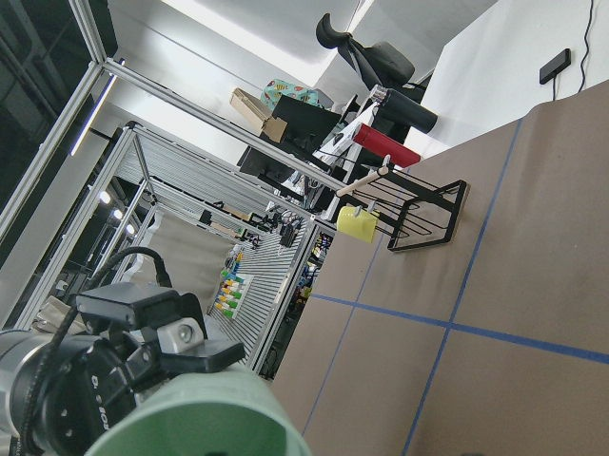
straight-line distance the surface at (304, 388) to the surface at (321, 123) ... 142.6 cm.
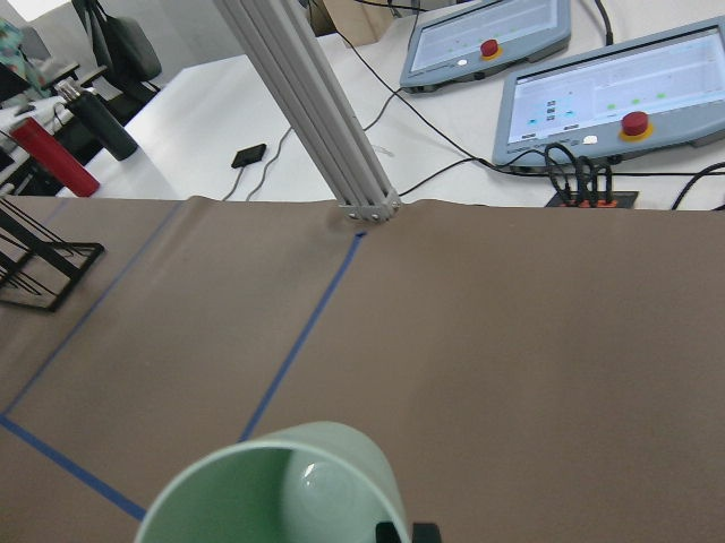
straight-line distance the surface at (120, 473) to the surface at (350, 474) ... 34.0 cm.
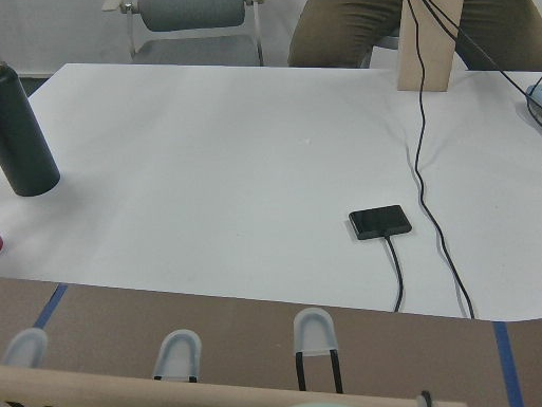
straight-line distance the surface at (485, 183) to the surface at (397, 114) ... 22.3 cm.
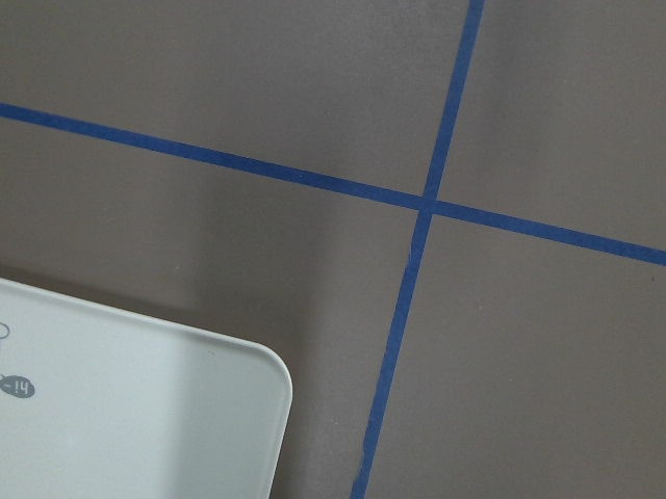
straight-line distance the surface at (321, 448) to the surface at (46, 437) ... 20.7 cm.
